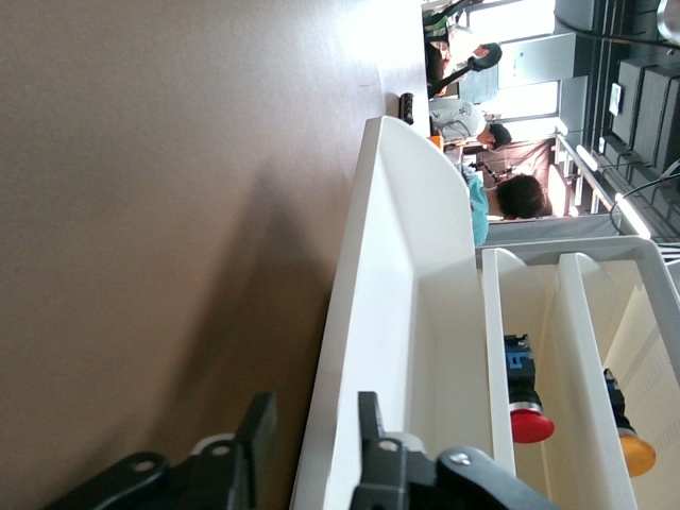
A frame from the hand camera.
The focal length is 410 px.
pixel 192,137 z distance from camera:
218 mm
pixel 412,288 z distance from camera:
391 mm
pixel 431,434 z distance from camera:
323 mm
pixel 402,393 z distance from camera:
320 mm
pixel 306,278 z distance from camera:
366 mm
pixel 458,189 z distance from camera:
362 mm
